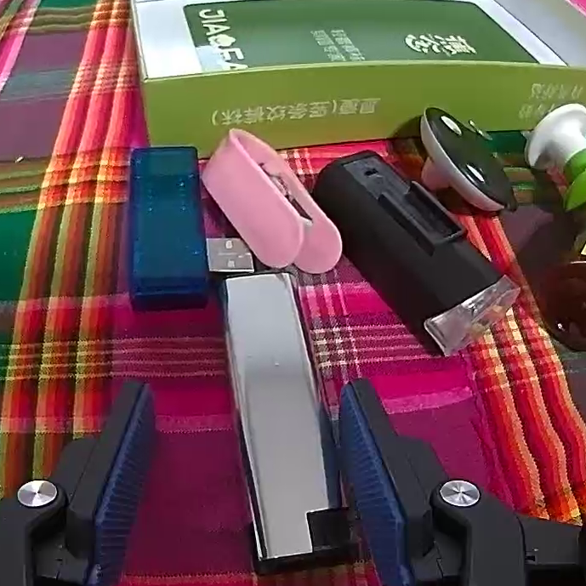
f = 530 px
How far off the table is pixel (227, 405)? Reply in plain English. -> Its height is 0.0 inches.
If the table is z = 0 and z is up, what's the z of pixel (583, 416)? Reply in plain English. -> Its height is 0.0 inches.
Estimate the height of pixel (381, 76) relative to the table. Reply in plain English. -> It's 1.2 inches up.
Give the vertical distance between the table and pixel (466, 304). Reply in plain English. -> Its height is 0.7 inches.
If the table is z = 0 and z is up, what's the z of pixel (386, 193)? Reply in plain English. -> It's 0.8 inches up.
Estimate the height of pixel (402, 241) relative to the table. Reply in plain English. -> Its height is 0.7 inches.
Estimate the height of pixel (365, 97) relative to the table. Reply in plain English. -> It's 0.9 inches up.
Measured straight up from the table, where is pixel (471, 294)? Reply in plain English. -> Its height is 0.8 inches.
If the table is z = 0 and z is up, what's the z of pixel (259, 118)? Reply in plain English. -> Its height is 0.7 inches.
